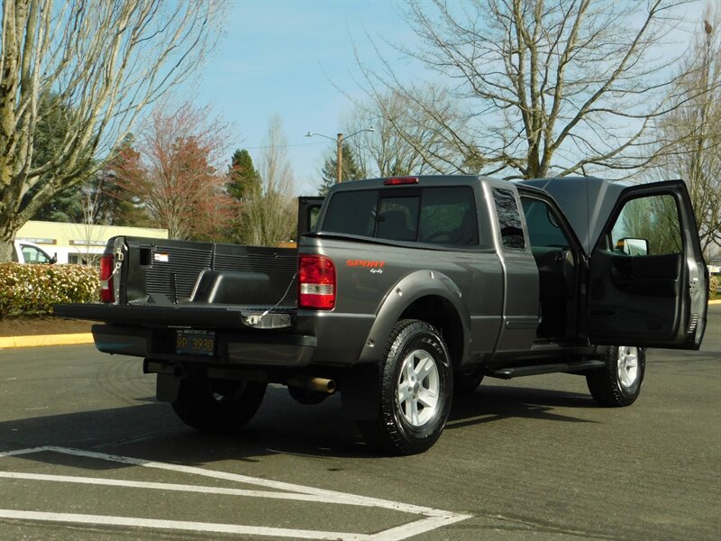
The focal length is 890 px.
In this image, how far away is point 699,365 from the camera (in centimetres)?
1280

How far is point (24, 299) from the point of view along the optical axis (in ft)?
52.7

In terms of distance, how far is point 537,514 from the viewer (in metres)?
4.68

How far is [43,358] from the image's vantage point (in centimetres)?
1262

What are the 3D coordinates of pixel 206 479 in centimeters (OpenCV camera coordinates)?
(-92, 125, 535)

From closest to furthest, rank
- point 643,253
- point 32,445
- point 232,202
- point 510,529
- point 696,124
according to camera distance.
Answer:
point 510,529, point 32,445, point 643,253, point 696,124, point 232,202

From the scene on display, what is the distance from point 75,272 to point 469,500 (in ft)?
45.4

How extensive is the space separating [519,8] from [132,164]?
92.3ft

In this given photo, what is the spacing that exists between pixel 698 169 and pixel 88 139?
2635 cm

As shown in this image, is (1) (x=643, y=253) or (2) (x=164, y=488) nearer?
(2) (x=164, y=488)

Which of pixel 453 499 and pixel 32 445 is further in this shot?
pixel 32 445

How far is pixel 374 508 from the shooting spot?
4.70m

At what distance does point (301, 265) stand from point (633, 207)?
25.0 feet

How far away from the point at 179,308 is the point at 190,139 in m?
38.8

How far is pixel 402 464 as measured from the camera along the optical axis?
5.82m

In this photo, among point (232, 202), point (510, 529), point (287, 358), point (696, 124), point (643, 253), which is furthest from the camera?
point (232, 202)

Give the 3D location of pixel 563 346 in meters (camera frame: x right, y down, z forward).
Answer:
(1.79, 0.67, 7.86)

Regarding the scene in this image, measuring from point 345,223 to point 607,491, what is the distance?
3323 millimetres

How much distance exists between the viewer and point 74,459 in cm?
590

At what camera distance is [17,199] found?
56.6 ft

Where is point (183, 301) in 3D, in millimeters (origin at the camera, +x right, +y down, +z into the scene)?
(-1305, 229, 6578)

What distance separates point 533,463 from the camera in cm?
599

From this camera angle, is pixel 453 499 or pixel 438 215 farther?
pixel 438 215
